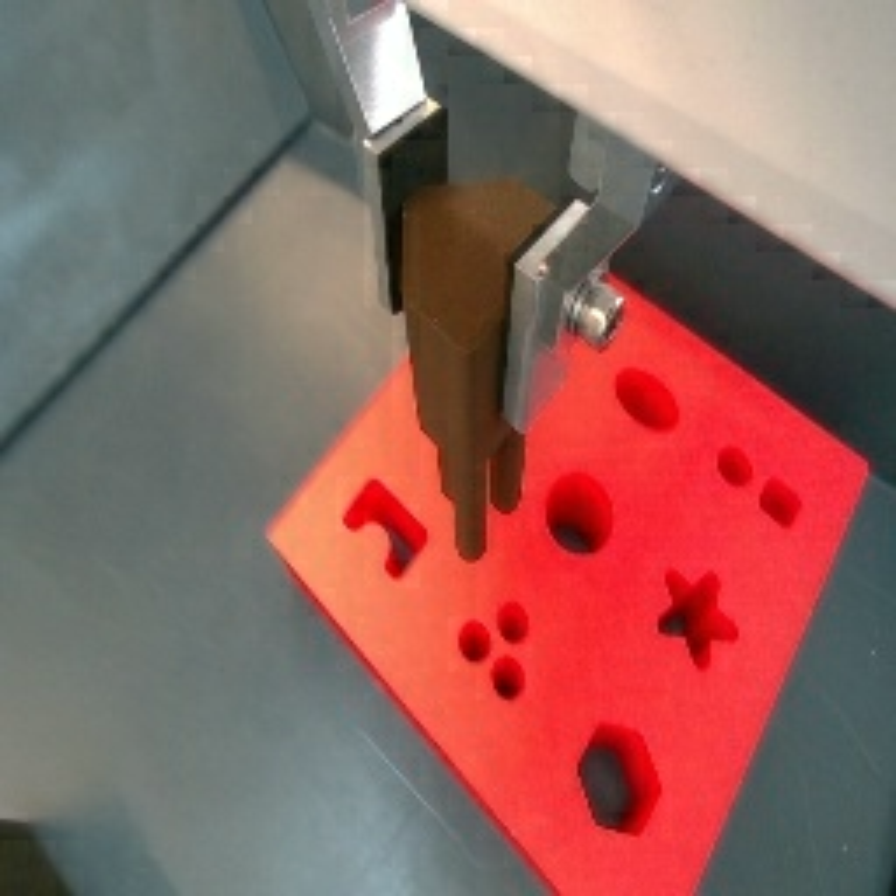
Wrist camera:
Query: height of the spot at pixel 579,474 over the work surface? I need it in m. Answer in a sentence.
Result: It's 0.047 m up.
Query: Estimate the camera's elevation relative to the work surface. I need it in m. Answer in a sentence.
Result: It's 0.312 m up.
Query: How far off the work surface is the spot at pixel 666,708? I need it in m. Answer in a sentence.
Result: Its height is 0.049 m.
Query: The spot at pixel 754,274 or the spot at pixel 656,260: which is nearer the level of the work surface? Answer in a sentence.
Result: The spot at pixel 656,260 is lower.
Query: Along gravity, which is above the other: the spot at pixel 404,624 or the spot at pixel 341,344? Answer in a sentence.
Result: The spot at pixel 404,624 is higher.
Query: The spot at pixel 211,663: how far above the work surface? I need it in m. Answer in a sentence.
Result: It's 0.000 m up.
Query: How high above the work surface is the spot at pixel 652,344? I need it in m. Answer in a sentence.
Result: Its height is 0.049 m.
